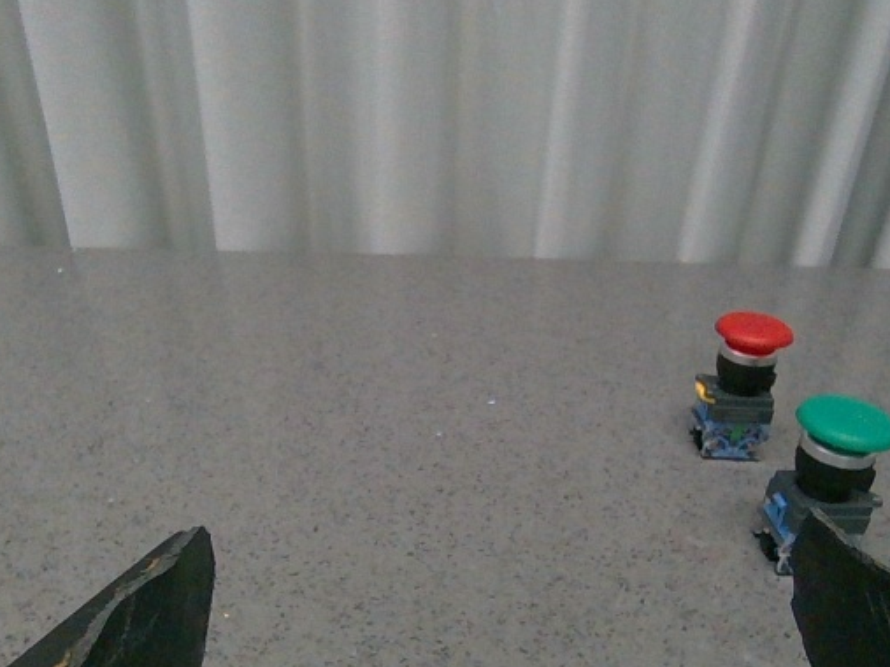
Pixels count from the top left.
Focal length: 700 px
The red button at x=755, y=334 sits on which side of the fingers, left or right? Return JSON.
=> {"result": "right"}
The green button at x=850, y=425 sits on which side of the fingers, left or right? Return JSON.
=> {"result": "right"}
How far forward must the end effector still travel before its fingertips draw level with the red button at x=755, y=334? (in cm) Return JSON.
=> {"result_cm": 24}
